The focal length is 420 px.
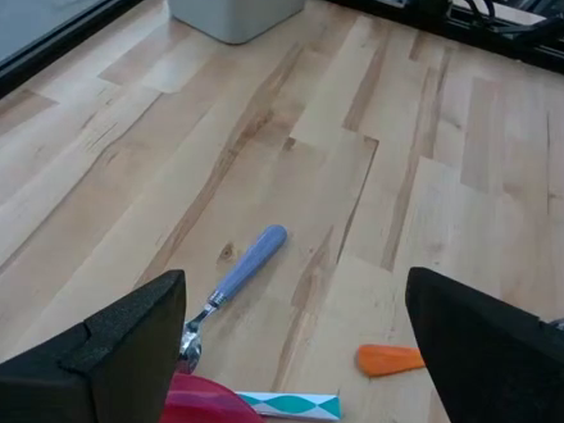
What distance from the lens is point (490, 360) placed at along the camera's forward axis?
7.5cm

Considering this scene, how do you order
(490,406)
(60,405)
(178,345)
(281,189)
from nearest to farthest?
(60,405)
(490,406)
(178,345)
(281,189)

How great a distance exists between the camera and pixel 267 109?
1.471 feet

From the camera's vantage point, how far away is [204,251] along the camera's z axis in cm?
32.5

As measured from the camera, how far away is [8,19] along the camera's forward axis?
6.535 ft

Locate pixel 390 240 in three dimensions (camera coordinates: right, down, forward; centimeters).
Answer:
(9.2, 2.5, 36.2)

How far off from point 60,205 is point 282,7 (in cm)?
40.0

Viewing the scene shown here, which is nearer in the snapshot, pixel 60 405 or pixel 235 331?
pixel 60 405

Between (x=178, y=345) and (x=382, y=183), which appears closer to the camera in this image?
(x=178, y=345)

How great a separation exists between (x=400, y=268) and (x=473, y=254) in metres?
0.07

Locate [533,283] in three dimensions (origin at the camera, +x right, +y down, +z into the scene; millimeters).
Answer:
(211, 61, 357)

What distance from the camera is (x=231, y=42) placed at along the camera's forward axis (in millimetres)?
519

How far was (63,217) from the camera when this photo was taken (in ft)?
1.06

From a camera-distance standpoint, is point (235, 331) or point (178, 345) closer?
point (178, 345)

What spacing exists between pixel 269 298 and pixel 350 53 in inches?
14.77

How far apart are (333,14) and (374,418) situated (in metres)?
0.54

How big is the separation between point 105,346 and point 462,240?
362 mm

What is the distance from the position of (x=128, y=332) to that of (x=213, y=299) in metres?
0.22

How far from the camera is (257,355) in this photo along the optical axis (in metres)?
0.28

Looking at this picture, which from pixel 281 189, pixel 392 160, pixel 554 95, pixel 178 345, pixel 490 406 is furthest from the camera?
pixel 554 95

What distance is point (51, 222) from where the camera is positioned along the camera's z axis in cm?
31.8

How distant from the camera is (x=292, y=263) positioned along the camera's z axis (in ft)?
1.09

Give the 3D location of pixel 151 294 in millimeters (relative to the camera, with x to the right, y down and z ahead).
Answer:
(-28, 18, 87)
